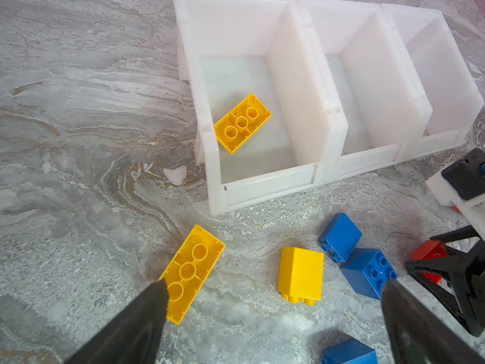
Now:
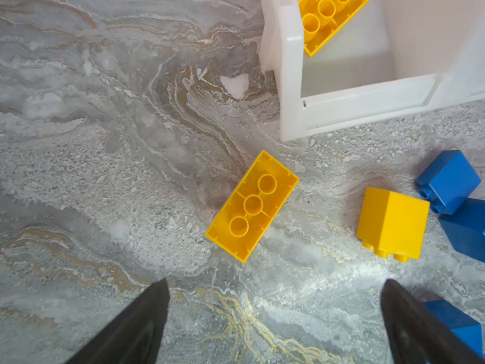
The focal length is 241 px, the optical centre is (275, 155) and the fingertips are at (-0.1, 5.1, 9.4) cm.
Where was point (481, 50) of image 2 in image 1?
[335, 149]
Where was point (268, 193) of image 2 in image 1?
[200, 259]
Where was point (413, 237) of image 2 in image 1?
[315, 282]
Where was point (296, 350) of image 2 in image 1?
out of view
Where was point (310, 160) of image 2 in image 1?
[237, 230]
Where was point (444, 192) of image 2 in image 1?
[338, 245]
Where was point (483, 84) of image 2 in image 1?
[345, 168]
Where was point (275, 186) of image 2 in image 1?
[206, 253]
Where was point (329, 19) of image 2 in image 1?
[244, 128]
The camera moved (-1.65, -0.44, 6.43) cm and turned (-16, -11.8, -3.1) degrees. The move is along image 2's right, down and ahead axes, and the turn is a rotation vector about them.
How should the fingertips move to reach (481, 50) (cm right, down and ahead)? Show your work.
Match in image 1: (335, 149)
Lens distortion: small
Corrected for the turn = (335, 149) rotated by (16, 11.8, 3.1) degrees = (398, 81)
Shift in x = 398 - 481 = -83 px
Pixels from centre = 398 - 275 = 123 px
Depth = (focal length * move right - pixels from centre * move ahead) / shift = (241 * (-1.65) - 123 * 6.43) / (-83) = (-397.65 - 790.89) / (-83) = -1188.54 / (-83) = 14.3 cm
Right of the camera ~ 12.3 cm
Down from the camera ~ -5.9 cm
From the fingertips = (right, down, depth) - fingertips = (12.3, -5.9, 14.3) - (-0.1, 5.1, 9.4) = (12.4, -11.0, 4.9) cm
If I closed now, would that point be between the fingertips? no
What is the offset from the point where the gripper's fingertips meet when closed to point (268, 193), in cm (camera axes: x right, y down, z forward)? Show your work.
Match in image 1: (200, 259)
Lens distortion: small
Corrected for the turn = (200, 259) rotated by (16, 11.8, 3.1) degrees = (252, 181)
Shift in x = 252 - 268 = -16 px
Pixels from centre = 252 - 275 = -23 px
Depth = (focal length * move right - pixels from centre * move ahead) / shift = (241 * (-1.65) - (-23) * 6.43) / (-16) = (-397.65 - (-147.89)) / (-16) = -249.76 / (-16) = 15.6 cm
Right of the camera ~ -0.5 cm
Down from the camera ~ 2.3 cm
From the fingertips = (right, down, depth) - fingertips = (-0.5, 2.3, 15.6) - (-0.1, 5.1, 9.4) = (-0.4, -2.8, 6.2) cm
If I closed now, would that point be between the fingertips? no
